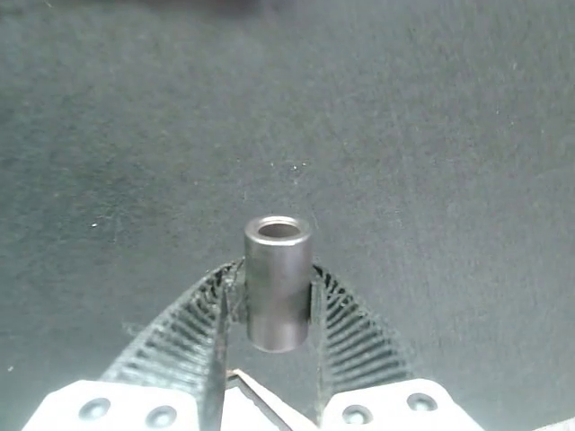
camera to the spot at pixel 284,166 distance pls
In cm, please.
22.8 cm, roughly.
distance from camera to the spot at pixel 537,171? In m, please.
Maybe 0.249 m.
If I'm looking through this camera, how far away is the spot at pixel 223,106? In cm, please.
The camera is 22.3 cm from the spot at pixel 223,106.
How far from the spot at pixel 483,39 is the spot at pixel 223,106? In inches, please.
Just about 6.3 in.
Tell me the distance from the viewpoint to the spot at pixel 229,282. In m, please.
Approximately 0.119 m.
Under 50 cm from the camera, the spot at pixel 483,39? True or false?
true
